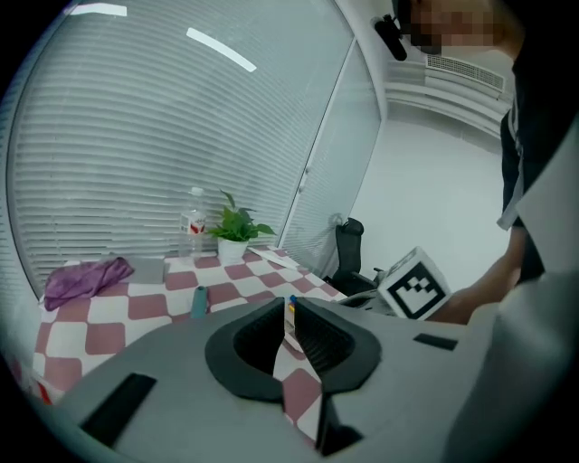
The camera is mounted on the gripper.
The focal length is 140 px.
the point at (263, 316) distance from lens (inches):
3.0
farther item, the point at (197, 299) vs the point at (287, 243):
point at (287, 243)
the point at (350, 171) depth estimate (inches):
47.2
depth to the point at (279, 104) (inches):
17.1
